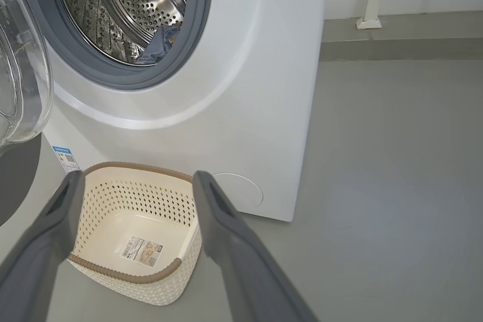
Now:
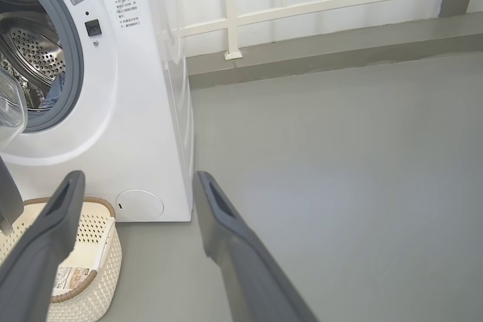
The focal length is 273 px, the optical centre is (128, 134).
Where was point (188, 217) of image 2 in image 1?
[290, 216]
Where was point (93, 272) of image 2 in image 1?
[178, 261]
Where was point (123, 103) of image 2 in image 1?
[251, 68]
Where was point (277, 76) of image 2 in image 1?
[424, 59]
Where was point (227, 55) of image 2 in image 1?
[360, 23]
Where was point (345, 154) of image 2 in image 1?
out of view
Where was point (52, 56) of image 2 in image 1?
[153, 6]
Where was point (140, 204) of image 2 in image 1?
[234, 189]
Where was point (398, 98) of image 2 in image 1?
out of view
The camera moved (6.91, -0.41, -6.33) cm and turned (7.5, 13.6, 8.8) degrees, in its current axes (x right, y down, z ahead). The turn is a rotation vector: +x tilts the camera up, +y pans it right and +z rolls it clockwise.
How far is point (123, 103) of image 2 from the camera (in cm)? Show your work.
In image 1: (251, 68)
Lens distortion: small
With the camera's turn undone = (251, 68) rotated by (-7.5, -13.6, -8.8) degrees = (170, 96)
Shift in x = 170 − 123 = 47 px
Pixels from centre = 170 − 128 = 42 px
Depth = (focal length × move right − pixels from centre × move ahead) ÷ shift = (273 × 6.91 − 42 × (-6.33)) ÷ 47 = (1886.43 − (-265.86)) ÷ 47 = 2152.29 ÷ 47 = 45.8 cm
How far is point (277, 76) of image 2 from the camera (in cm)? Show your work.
In image 1: (424, 59)
Lens distortion: too large to triangulate
Depth ≈ 110.1 cm
